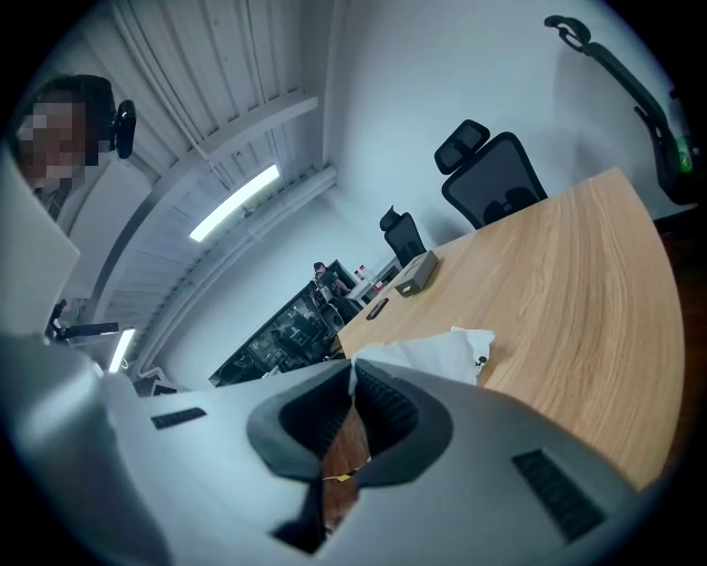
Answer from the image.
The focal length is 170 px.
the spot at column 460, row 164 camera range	75 centimeters
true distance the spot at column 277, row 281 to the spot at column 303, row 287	47 centimeters
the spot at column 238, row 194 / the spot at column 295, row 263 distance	159 centimeters
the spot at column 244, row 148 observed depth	152 centimeters
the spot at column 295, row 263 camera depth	290 centimeters
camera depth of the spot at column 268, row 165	148 centimeters
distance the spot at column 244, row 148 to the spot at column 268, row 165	58 centimeters
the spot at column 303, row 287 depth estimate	291 centimeters
